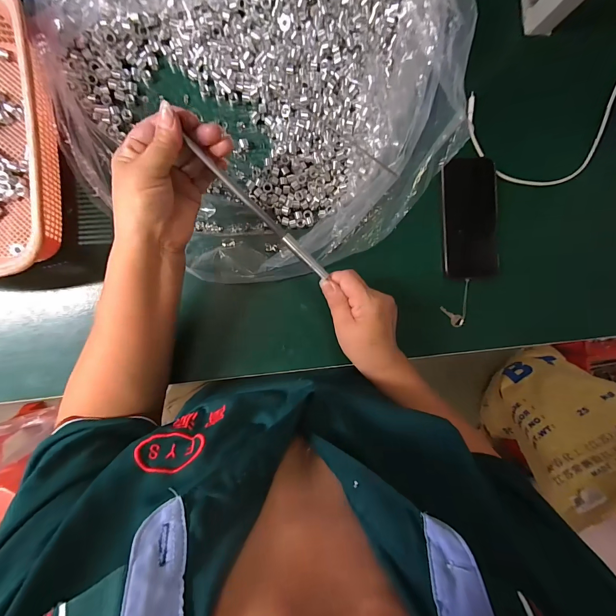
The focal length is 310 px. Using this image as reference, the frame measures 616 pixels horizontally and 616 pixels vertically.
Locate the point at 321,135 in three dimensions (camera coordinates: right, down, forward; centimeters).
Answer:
(1.7, -21.8, 39.5)

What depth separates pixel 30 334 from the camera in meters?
0.37

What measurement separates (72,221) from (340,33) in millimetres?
391

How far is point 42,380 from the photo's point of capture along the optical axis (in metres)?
0.38

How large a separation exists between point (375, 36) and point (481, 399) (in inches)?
49.05

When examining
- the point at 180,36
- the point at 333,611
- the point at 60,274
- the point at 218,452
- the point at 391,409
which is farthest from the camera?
the point at 60,274

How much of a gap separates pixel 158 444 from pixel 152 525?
3.19 inches

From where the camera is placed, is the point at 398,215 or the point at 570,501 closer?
the point at 398,215

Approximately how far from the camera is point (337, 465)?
0.21 meters

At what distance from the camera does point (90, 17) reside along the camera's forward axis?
0.35m

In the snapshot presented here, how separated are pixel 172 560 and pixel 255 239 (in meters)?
0.33

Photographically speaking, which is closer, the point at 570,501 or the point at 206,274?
the point at 206,274

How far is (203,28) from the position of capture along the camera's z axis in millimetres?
370

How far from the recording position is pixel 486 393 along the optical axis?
1200 mm

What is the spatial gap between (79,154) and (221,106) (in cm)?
17.6

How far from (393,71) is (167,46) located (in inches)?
10.81

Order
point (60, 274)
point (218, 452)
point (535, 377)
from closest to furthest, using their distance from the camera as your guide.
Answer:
point (218, 452) → point (60, 274) → point (535, 377)

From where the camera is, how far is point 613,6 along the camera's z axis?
436 millimetres

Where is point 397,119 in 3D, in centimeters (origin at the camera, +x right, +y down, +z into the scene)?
(11.5, -24.2, 40.3)

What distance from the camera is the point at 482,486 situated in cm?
21.5

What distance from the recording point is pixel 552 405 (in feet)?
3.06

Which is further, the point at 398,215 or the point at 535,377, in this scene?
the point at 535,377

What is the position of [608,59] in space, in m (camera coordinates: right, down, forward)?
(0.430, -0.355, 0.448)
